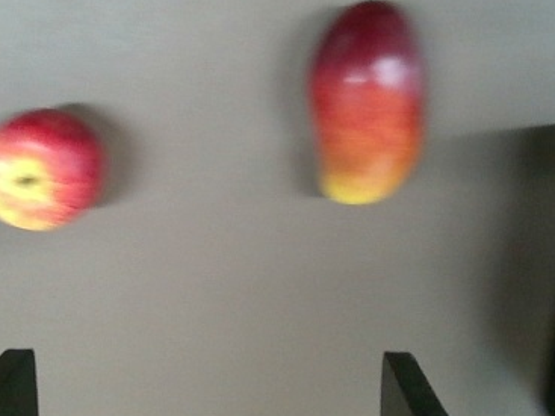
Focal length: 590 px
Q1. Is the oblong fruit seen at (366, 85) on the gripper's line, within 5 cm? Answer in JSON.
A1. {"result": false}

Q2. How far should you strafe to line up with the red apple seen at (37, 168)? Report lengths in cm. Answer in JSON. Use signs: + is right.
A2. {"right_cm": -11.0}

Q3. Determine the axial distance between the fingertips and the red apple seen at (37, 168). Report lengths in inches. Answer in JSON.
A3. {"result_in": 6.9}

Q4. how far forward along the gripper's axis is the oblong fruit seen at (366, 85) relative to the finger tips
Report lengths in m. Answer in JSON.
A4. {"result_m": 0.168}

